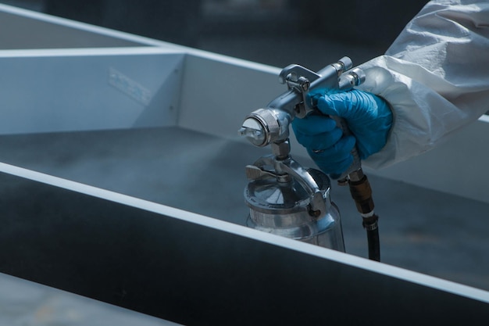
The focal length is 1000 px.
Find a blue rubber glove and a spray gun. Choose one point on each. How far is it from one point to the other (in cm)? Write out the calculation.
Blue rubber glove: at (332, 137), depth ≈ 129.5 cm
Spray gun: at (294, 182), depth ≈ 127.7 cm
Gap across the image ≈ 7.7 cm
Depth gap = 129.5 - 127.7 = 1.8 cm
Distance = √(gap across the image² + depth gap²) = √(7.7² + 1.8²) = 7.9 cm
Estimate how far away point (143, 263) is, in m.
1.141
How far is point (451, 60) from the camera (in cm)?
143.6
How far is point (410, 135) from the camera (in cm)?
139.7
